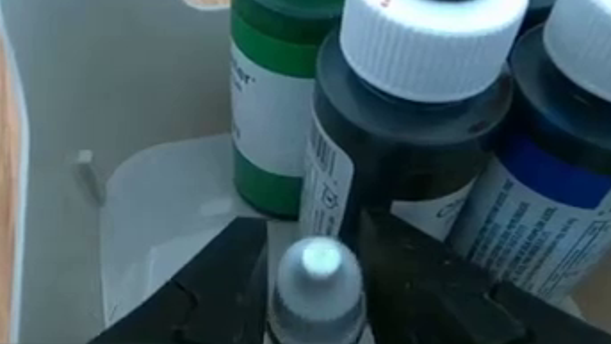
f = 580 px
Should the end effector go left or right so it's aligned with the tray at (45,59)?
Left.
left/right distance from the fingertips to the rounded pale cap at (310,275)
0.1 inches to the left.
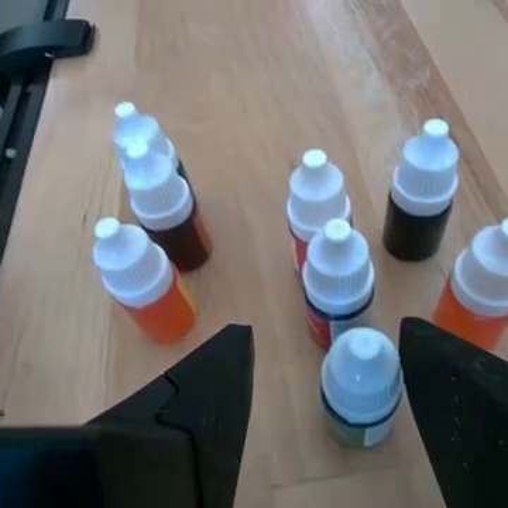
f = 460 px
Should the end effector go left or right so it's aligned with the dark bottle at (421,191)?
Right.
left/right distance from the fingertips to the green bottle at (363,387)
0.3 inches to the right.
